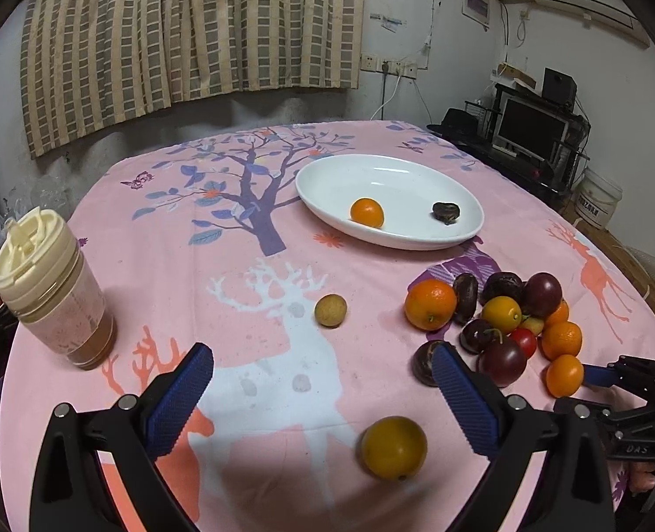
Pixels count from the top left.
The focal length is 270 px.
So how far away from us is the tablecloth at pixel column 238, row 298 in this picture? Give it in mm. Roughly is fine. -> Approximately 226 millimeters
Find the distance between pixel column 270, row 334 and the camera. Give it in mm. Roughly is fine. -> Approximately 202 millimeters
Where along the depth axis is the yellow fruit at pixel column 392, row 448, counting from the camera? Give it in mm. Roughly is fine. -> Approximately 114 millimeters
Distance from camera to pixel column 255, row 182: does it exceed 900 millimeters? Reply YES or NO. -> NO
